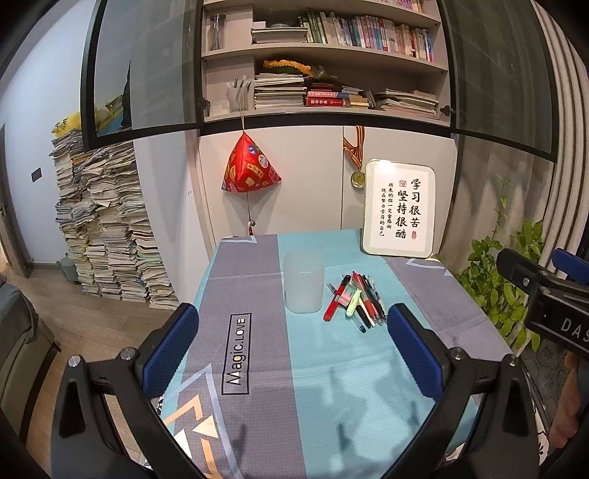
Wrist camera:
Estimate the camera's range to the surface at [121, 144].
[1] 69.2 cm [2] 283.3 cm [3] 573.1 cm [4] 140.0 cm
1
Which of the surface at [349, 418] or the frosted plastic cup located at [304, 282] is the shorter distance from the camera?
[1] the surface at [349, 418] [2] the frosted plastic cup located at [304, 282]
1
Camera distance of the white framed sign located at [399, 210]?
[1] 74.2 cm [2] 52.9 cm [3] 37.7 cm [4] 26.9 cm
2
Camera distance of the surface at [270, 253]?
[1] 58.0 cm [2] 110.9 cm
1
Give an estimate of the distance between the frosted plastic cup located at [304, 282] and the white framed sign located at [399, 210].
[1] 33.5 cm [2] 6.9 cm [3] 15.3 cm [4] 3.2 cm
1
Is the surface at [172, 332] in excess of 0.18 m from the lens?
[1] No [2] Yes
1
